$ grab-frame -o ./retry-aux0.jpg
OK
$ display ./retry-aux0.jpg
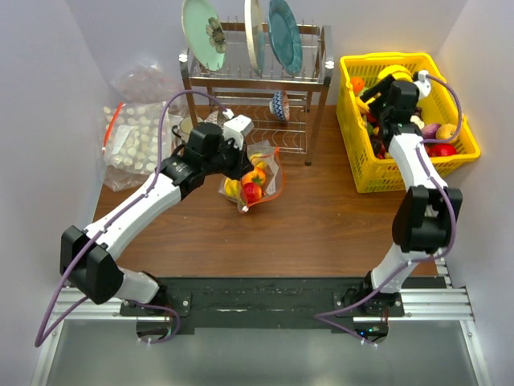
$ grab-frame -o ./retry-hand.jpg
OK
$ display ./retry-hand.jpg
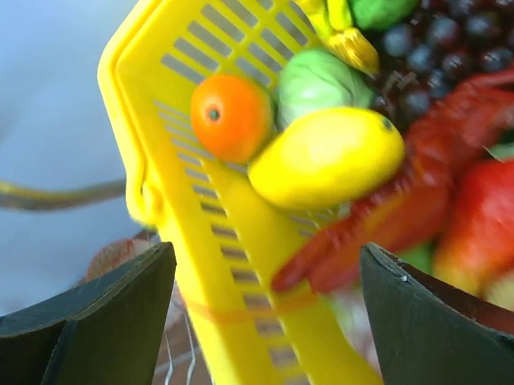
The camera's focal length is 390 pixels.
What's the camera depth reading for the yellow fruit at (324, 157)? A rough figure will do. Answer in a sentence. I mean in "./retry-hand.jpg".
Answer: Its depth is about 23 cm.
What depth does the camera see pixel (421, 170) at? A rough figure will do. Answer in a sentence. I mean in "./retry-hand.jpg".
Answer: The camera is 20 cm from pixel (421, 170).
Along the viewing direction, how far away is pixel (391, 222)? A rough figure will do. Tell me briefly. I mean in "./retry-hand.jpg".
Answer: Roughly 18 cm.
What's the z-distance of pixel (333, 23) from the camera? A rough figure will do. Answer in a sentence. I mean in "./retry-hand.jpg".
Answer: It's 25 cm away.
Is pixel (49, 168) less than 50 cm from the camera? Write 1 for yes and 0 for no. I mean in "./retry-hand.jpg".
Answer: 1
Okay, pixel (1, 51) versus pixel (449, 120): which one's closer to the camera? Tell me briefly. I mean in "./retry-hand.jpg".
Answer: Pixel (449, 120), it seems.
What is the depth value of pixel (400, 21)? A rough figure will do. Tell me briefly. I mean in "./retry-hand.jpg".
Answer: 25 cm from the camera.
